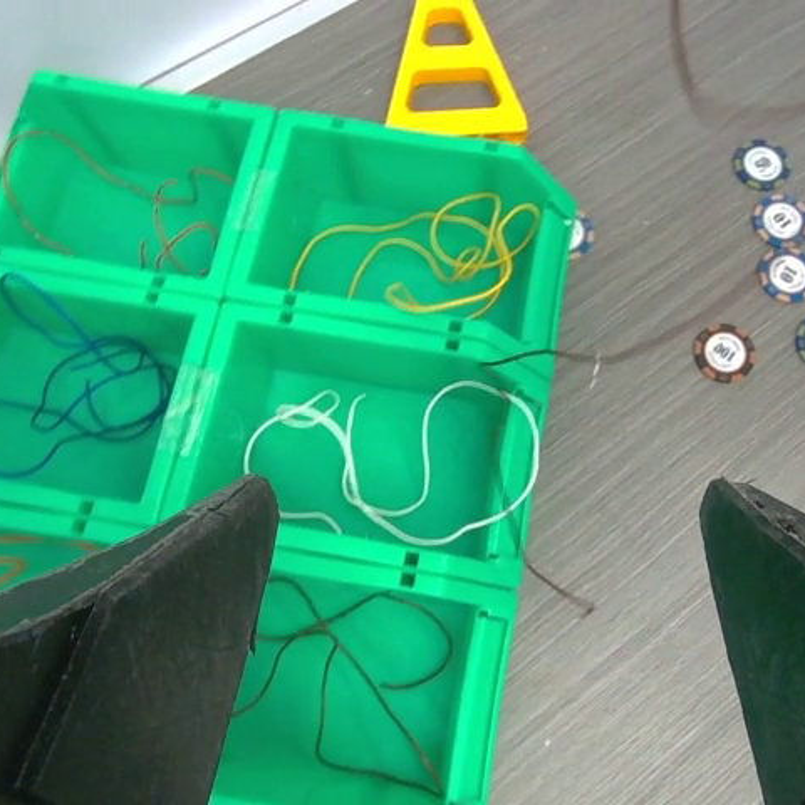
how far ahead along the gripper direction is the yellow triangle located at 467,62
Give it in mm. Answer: It's 424 mm.
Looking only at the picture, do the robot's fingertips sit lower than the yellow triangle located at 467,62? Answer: Yes.
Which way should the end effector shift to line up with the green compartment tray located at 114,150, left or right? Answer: I'd say left.
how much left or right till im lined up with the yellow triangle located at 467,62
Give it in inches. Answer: 1.1 in to the left, roughly.
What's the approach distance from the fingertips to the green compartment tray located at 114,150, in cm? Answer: I'd say 34.0 cm.
